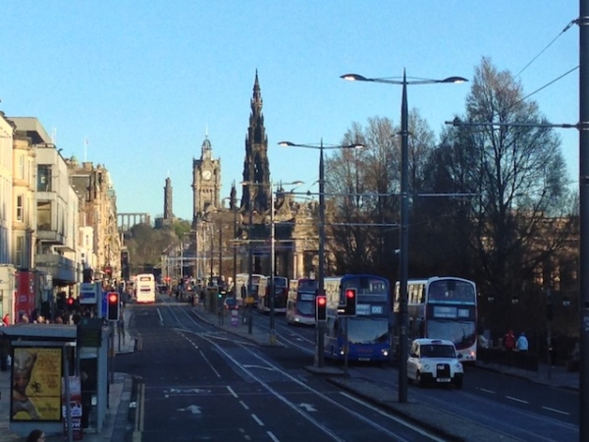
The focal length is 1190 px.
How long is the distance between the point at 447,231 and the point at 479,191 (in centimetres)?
568

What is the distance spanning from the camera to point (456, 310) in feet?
167

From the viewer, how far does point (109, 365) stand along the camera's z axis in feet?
126

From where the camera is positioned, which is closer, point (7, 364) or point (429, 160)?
point (7, 364)

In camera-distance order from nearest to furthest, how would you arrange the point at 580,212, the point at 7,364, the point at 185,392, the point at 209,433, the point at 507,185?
the point at 580,212, the point at 209,433, the point at 185,392, the point at 7,364, the point at 507,185

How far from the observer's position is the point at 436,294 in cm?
5084

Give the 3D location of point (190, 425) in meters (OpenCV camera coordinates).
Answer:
(-2.39, 4.72, 27.53)

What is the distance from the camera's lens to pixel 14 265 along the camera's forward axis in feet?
222

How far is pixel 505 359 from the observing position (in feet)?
171

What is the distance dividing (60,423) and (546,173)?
4046 cm

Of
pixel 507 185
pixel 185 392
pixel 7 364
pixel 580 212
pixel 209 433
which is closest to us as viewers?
pixel 580 212

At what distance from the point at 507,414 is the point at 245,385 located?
1300cm

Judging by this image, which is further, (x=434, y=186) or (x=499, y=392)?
(x=434, y=186)

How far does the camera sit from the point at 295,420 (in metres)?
28.7

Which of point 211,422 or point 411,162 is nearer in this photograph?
point 211,422

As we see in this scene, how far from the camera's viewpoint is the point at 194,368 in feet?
163

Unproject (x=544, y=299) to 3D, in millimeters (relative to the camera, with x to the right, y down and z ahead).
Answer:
(12213, 3815, 58339)

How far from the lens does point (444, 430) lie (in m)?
24.4

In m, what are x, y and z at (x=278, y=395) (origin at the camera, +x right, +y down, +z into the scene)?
(-0.50, 5.41, 37.03)

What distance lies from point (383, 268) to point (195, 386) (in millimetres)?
39262

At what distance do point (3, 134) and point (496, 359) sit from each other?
28640 millimetres

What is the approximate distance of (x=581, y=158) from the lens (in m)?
14.6

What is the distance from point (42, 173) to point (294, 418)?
2115 inches
